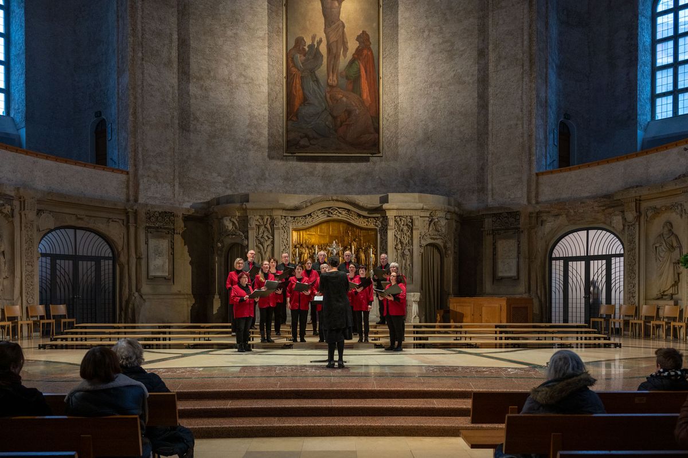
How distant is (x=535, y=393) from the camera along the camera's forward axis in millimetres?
4031

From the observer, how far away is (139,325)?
14953 mm

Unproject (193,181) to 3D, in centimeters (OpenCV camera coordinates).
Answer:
(-467, -146, 2009)

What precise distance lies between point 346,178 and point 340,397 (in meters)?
14.5

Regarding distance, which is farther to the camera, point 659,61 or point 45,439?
point 659,61

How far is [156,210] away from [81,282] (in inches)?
113

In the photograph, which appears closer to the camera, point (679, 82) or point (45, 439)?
point (45, 439)

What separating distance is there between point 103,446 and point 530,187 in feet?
55.4

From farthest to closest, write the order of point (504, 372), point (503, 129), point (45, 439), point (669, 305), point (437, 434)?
point (503, 129)
point (669, 305)
point (504, 372)
point (437, 434)
point (45, 439)

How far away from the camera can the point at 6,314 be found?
1445 centimetres

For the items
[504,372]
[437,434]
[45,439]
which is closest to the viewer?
[45,439]

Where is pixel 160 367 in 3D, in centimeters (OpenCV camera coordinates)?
(-257, 194, 907)

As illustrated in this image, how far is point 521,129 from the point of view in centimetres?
1930

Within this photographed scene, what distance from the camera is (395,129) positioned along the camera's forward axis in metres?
21.6

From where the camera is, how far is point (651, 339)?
1459 cm

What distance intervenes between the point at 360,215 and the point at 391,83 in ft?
18.9

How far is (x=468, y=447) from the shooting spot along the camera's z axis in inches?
235

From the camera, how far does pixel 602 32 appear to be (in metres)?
21.2

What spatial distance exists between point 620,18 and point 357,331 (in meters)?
14.6

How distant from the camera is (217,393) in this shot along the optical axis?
23.5 ft

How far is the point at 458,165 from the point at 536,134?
2593 millimetres

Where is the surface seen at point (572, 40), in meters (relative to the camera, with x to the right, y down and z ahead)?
(7.63, -6.28, 21.61)

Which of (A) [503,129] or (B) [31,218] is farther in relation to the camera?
(A) [503,129]
